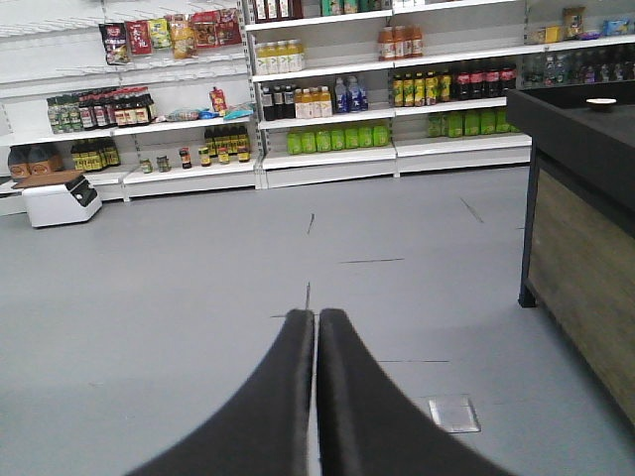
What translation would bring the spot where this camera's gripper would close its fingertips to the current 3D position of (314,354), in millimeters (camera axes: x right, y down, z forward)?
(0, -4, -24)

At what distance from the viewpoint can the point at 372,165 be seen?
3.256m

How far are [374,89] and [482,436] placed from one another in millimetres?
2647

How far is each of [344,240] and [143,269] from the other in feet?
3.212

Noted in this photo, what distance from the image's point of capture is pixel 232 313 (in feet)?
6.278

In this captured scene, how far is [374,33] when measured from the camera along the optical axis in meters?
3.314

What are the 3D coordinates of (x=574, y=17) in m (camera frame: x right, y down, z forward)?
(1.652, -1.318, 3.133)

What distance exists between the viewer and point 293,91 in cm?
324.9

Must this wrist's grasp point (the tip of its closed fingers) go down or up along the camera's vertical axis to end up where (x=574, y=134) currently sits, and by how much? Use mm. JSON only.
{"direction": "up", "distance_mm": 236}

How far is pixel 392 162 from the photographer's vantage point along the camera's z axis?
3.242 meters

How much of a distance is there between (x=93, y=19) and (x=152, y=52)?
424 mm

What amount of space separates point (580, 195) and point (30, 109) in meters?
3.670

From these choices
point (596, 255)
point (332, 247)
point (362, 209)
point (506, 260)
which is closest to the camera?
point (596, 255)

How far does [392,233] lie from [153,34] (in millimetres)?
2158

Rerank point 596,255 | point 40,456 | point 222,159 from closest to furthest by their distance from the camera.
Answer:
point 596,255 < point 40,456 < point 222,159

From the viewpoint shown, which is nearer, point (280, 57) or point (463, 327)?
point (463, 327)

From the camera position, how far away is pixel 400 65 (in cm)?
312.3

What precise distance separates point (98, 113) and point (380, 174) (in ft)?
6.345

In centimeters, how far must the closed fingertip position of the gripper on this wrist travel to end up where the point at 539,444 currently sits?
134.3

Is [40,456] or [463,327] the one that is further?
[463,327]

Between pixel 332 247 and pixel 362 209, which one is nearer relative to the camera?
pixel 332 247

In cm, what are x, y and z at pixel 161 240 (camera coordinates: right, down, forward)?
(-83.3, 8.9, 266.8)

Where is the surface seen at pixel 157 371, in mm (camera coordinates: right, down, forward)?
(-521, 487, 1633)

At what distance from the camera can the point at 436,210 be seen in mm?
2659

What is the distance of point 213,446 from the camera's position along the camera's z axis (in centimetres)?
6.4

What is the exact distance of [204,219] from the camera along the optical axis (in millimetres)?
2882

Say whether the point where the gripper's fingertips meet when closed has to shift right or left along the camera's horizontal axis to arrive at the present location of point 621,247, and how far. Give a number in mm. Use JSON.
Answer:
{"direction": "right", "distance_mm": 679}
